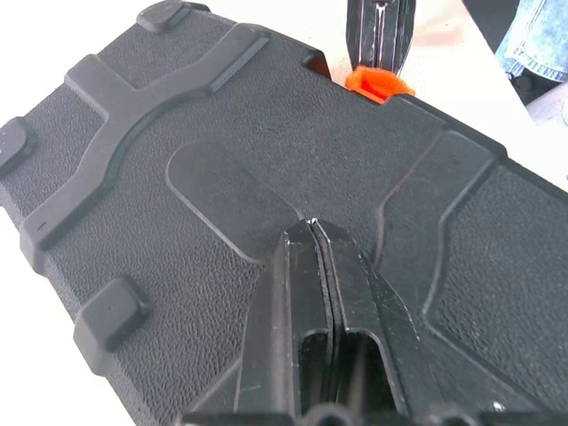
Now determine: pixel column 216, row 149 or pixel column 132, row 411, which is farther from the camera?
pixel column 216, row 149
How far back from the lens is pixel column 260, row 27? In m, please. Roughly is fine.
roughly 0.15 m
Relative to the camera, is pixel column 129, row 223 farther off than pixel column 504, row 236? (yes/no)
yes
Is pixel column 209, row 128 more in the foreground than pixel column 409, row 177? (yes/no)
no
